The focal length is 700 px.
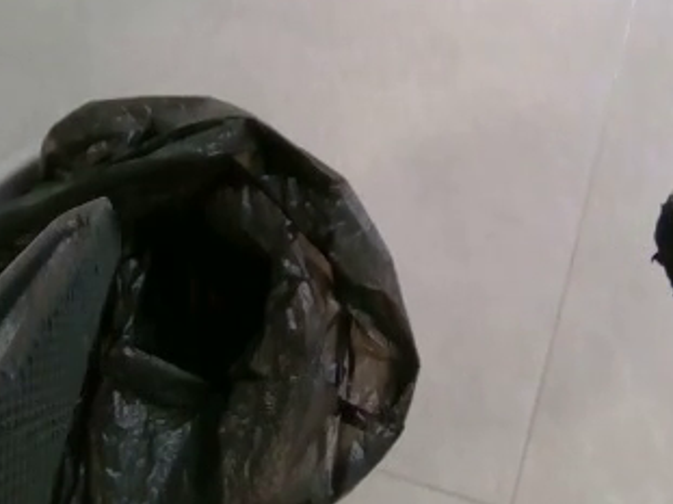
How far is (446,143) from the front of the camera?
0.576 metres

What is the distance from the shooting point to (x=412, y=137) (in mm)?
582

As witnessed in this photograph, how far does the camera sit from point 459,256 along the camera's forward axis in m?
0.562

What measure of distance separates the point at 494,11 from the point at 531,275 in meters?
0.224

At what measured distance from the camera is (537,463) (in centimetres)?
53.1

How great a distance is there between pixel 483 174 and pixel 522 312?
115 millimetres

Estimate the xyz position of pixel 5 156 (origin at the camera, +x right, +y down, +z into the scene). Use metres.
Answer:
(-0.313, -0.091, 0.665)

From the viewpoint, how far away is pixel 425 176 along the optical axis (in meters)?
0.576

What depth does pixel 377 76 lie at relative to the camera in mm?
595

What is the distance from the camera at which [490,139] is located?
0.570 metres

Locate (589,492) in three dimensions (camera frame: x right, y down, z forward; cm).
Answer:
(19.1, 18.0, 52.2)

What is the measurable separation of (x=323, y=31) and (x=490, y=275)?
0.256 m

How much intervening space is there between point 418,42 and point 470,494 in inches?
14.56

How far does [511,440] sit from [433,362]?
8.3cm

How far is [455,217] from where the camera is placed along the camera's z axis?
0.567 m

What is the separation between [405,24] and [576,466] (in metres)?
0.383

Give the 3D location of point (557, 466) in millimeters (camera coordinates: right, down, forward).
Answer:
(168, 162, 528)

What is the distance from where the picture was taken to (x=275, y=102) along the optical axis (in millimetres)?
610
